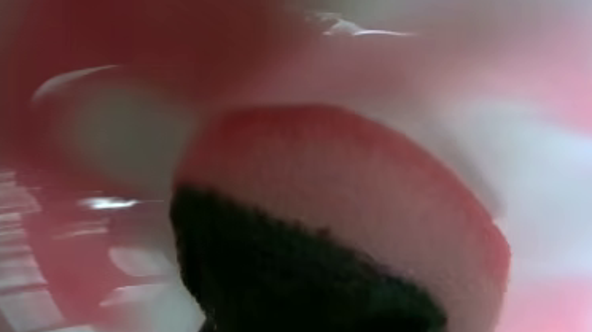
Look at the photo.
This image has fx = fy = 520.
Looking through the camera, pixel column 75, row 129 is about 3.1 in away.
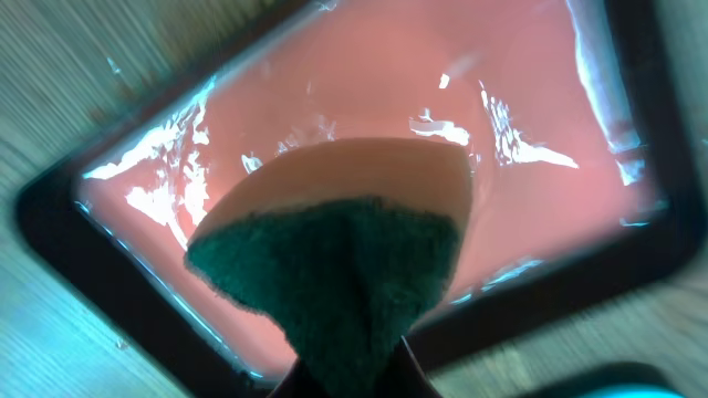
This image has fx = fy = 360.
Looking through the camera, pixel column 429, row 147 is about 6.9 in away.
